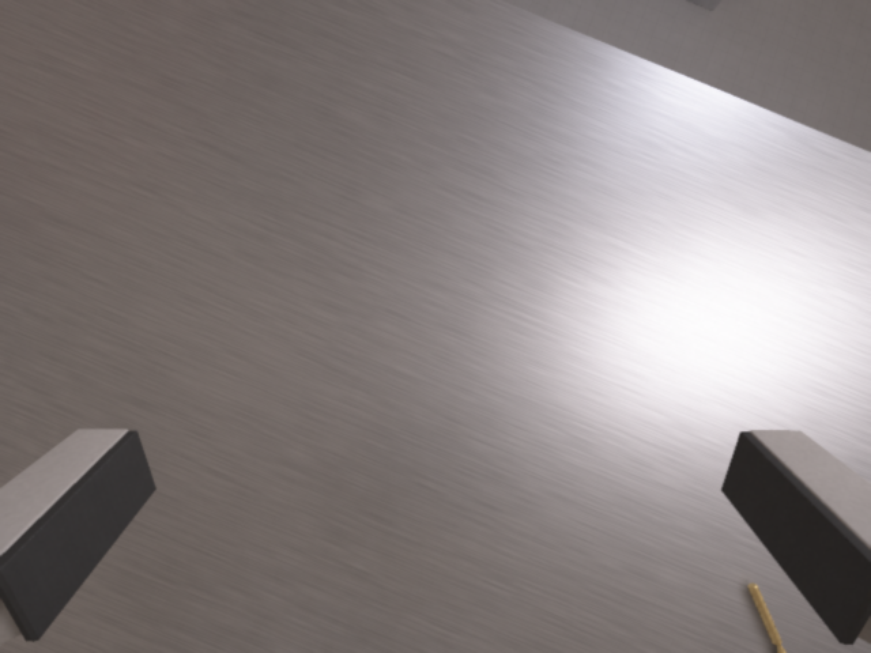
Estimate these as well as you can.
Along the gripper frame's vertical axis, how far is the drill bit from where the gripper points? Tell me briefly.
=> Shift 13.8 centimeters down to line up.
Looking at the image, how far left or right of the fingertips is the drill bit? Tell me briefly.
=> For the drill bit: 14.1 centimeters to the right.
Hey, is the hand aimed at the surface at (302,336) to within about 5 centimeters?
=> No.
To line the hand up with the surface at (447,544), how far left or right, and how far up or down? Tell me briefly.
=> Go 0.4 centimeters to the right and 11.0 centimeters down.
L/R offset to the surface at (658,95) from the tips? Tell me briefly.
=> 11.3 centimeters to the right to line up with the surface at (658,95).
